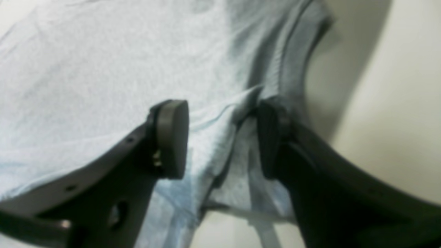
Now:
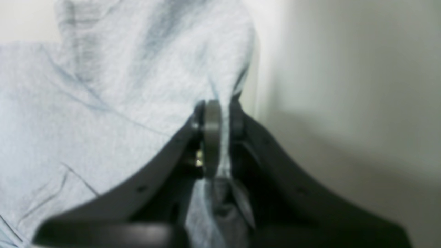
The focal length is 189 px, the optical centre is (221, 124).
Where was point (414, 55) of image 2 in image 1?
out of view
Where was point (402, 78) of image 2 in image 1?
out of view
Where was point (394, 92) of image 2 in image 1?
out of view
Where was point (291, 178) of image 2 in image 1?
on the gripper
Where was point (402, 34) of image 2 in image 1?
out of view
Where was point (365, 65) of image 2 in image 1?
out of view
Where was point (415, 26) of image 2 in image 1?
out of view
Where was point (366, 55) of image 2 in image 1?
out of view
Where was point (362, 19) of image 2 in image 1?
out of view
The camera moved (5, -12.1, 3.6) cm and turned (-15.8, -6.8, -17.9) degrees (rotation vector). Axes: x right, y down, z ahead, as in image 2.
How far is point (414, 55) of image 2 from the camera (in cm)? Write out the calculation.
Same point in image 1: out of view, so can't triangulate
Depth ≈ 8.7 cm
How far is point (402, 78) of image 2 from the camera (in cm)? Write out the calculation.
Same point in image 1: out of view, so can't triangulate
Depth ≈ 8.8 cm
